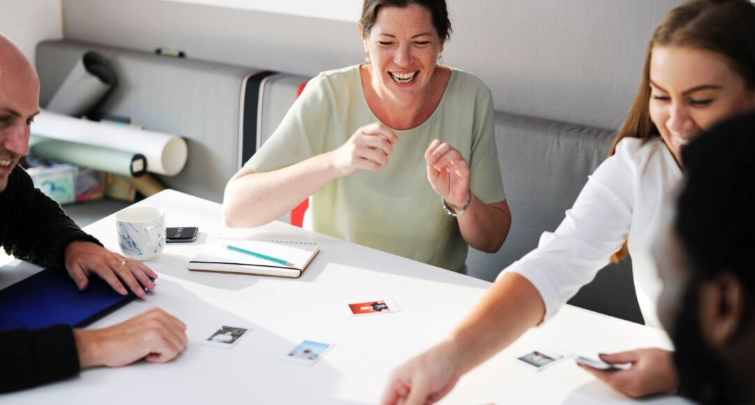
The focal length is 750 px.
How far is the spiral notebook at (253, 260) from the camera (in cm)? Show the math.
Edges: (194, 255), (311, 262)
Real size: about 23.3 cm
Apparent size = sqrt((311 - 194)^2 + (262 - 255)^2) = 117 px
Depth = focal length * real size / apparent size = 750 * 23.3 / 117 = 149.4 cm
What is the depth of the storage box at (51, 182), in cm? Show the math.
Edges: (26, 171), (77, 171)
Real size: about 18.5 cm
Apparent size = 77 - 26 = 51 px
Depth = focal length * real size / apparent size = 750 * 18.5 / 51 = 272.1 cm
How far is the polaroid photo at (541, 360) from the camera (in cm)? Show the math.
Edges: (516, 358), (572, 356)
Real size: about 8.8 cm
Apparent size = sqrt((572 - 516)^2 + (358 - 356)^2) = 56 px
Depth = focal length * real size / apparent size = 750 * 8.8 / 56 = 117.9 cm
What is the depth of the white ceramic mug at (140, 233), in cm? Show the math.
Edges: (141, 205), (141, 261)
Real size: about 10.9 cm
Apparent size = 261 - 205 = 56 px
Depth = focal length * real size / apparent size = 750 * 10.9 / 56 = 146.0 cm
